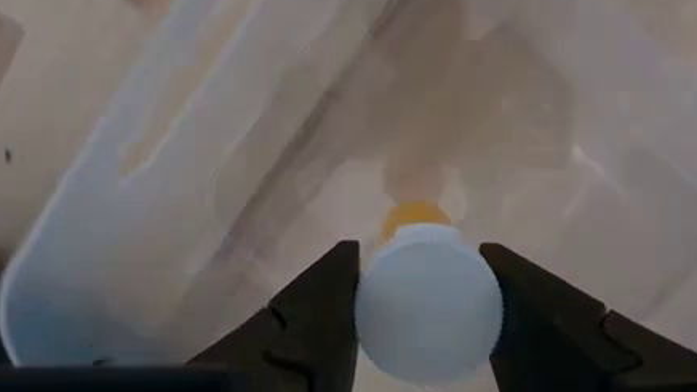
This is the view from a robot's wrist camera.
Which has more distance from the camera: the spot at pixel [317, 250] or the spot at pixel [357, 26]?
spot at pixel [317, 250]
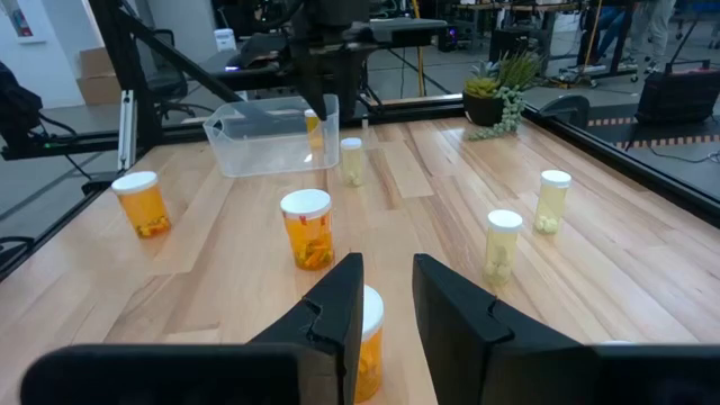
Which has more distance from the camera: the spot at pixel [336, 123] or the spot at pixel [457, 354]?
spot at pixel [336, 123]
